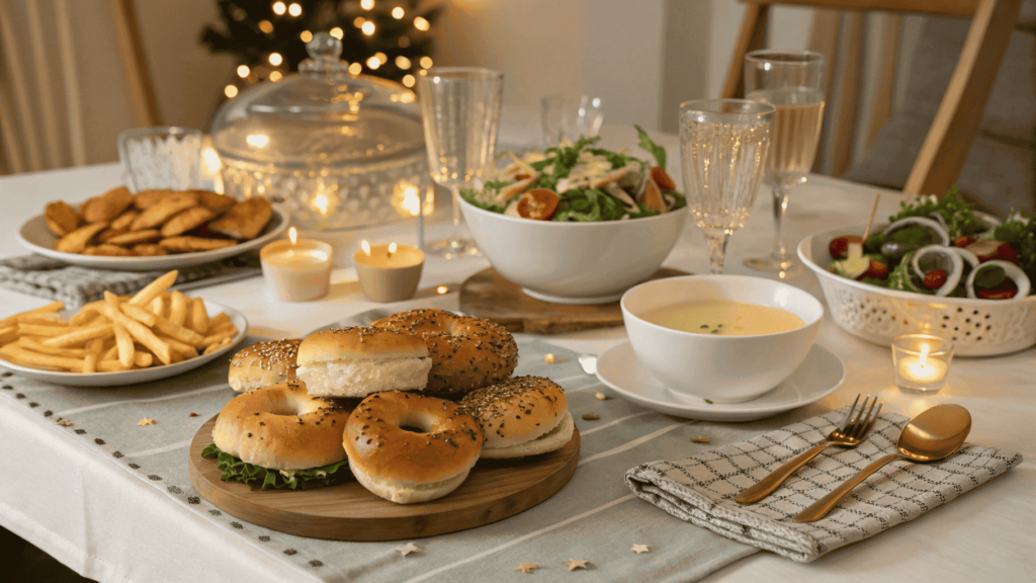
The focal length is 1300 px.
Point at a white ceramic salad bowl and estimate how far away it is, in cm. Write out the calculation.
Pixel: (575, 253)
Opposite edges: (480, 249), (666, 255)
Apparent span = sqrt((666 - 480)^2 + (255 - 249)^2) = 186 px
Actual span: about 17.5 cm
Depth = focal length * actual span / apparent span = 1300 * 17.5 / 186 = 122.3 cm
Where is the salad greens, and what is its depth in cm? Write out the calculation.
Pixel: (580, 180)
Opposite edges: (460, 191), (680, 193)
Apparent span = sqrt((680 - 460)^2 + (193 - 191)^2) = 220 px
Actual span: about 21.0 cm
Depth = focal length * actual span / apparent span = 1300 * 21.0 / 220 = 124.1 cm
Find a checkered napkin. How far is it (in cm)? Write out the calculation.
Pixel: (818, 477)
Opposite edges: (641, 496), (1021, 459)
Apparent span = sqrt((1021 - 641)^2 + (496 - 459)^2) = 382 px
Actual span: about 27.1 cm
Depth = focal length * actual span / apparent span = 1300 * 27.1 / 382 = 92.2 cm
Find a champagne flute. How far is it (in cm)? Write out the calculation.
Pixel: (788, 131)
Opposite edges: (780, 269), (790, 52)
Apparent span = sqrt((790 - 780)^2 + (269 - 52)^2) = 217 px
Actual span: about 22.3 cm
Depth = focal length * actual span / apparent span = 1300 * 22.3 / 217 = 133.6 cm
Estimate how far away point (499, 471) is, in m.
0.927
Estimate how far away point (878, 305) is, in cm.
113.2
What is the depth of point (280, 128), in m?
1.451
